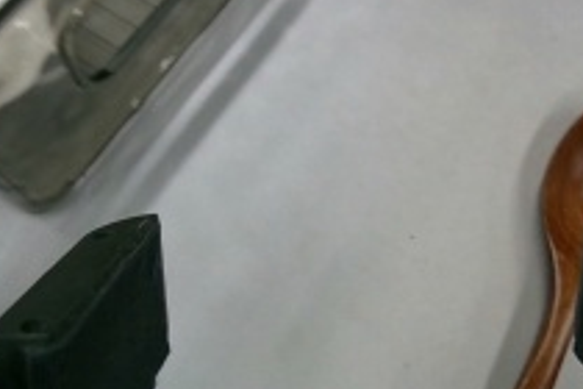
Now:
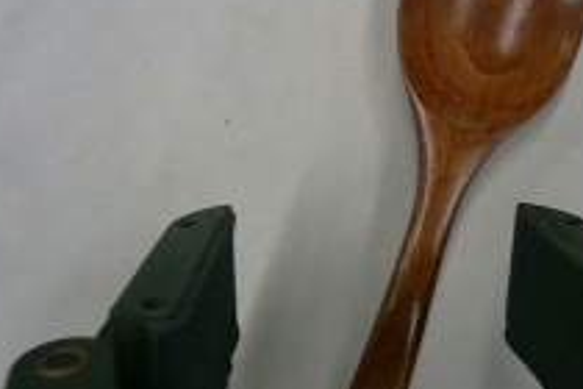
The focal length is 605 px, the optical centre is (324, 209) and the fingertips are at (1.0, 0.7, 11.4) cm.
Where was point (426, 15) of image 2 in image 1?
[560, 188]
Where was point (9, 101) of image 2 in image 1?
[261, 194]
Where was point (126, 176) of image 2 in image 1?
[336, 263]
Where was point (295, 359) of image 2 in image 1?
out of view
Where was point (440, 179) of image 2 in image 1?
[564, 303]
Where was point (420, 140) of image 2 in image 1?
[551, 273]
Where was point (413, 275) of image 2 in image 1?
[541, 366]
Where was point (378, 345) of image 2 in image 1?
out of view
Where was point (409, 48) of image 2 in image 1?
[548, 208]
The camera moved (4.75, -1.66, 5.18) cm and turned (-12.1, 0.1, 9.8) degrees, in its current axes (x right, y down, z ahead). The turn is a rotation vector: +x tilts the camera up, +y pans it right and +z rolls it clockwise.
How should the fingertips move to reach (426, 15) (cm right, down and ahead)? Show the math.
In image 1: (560, 188)
Lens distortion: small
With the camera's turn undone = (560, 188) rotated by (12.1, -0.1, -9.8) degrees = (549, 16)
Parallax in x = 549 − 426 = 123 px
Pixels from centre = 549 − 324 = 225 px
Depth = (focal length × move right − pixels from centre × move ahead) ÷ parallax = (605 × 4.75 − 225 × 5.18) ÷ 123 = (2873.75 − 1165.5) ÷ 123 = 1708.25 ÷ 123 = 13.9 cm
Right of the camera = (x − centre x) × depth ÷ focal length = (426 − 324) × 13.9 ÷ 605 = 2.3 cm
Down from the camera = (y − centre y) × depth ÷ focal length = (15 − 209) × 13.9 ÷ 605 = -4.5 cm
From the fingertips = (right, down, depth) − fingertips = (2.3, -4.5, 13.9) − (1.0, 0.7, 11.4) = (1.3, -5.2, 2.5) cm
Would closing now pinch that exact spot? no
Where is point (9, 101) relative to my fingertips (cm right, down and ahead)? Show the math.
In image 1: (261, 194)
Lens distortion: small
With the camera's turn undone = (261, 194) rotated by (12.1, -0.1, -9.8) degrees = (245, 76)
Parallax in x = 245 − 9 = 236 px
Pixels from centre = 245 − 324 = -79 px
Depth = (focal length × move right − pixels from centre × move ahead) ÷ parallax = (605 × 4.75 − (-79) × 5.18) ÷ 236 = (2873.75 − (-409.22)) ÷ 236 = 3282.97 ÷ 236 = 13.9 cm
Right of the camera = (x − centre x) × depth ÷ focal length = (9 − 324) × 13.9 ÷ 605 = -7.2 cm
Down from the camera = (y − centre y) × depth ÷ focal length = (101 − 209) × 13.9 ÷ 605 = -2.5 cm
From the fingertips = (right, down, depth) − fingertips = (-7.2, -2.5, 13.9) − (1.0, 0.7, 11.4) = (-8.2, -3.2, 2.5) cm
Would closing now pinch that exact spot? no
